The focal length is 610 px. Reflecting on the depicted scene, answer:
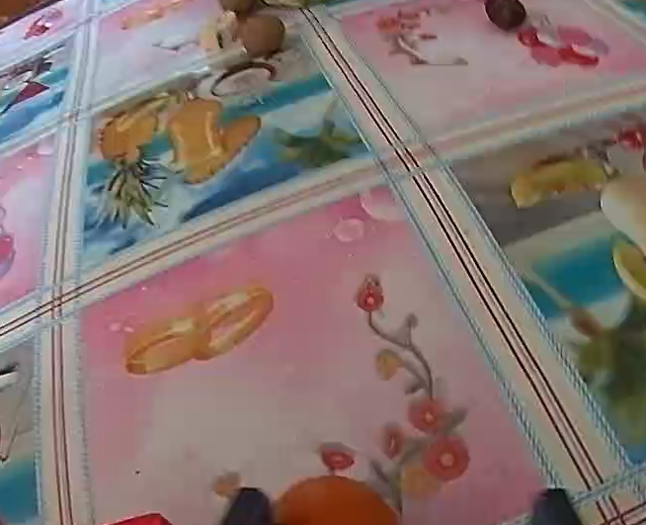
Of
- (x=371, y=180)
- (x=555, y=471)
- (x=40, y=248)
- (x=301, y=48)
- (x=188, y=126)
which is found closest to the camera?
(x=555, y=471)

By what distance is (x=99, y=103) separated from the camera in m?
0.324

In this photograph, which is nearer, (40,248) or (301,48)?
(40,248)

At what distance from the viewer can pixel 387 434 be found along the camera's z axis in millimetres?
156

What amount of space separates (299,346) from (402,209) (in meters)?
0.062

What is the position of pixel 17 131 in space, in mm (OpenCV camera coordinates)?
(-187, -84, 333)

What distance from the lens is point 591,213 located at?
189 millimetres

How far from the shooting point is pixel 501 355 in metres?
0.163

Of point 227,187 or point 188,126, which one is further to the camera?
point 188,126

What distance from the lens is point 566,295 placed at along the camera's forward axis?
0.171 metres

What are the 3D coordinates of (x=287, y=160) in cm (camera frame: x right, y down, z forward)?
(-1.4, -4.1, 24.2)

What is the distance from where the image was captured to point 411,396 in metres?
0.161

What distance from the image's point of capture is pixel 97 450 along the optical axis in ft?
0.573

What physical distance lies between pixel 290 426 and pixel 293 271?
5.6 cm

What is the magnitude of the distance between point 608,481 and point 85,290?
19.1 cm

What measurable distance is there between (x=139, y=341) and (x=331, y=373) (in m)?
0.070

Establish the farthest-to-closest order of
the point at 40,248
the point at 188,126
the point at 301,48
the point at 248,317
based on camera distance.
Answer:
the point at 301,48 → the point at 188,126 → the point at 40,248 → the point at 248,317

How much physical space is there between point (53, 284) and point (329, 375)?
0.128 meters

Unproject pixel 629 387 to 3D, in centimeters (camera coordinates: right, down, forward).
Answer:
(8.3, 3.2, 14.7)

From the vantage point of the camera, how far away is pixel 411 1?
1.048 ft

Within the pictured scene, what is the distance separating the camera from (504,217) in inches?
7.73

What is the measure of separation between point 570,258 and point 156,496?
144mm

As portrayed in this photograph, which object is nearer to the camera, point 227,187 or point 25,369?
point 25,369
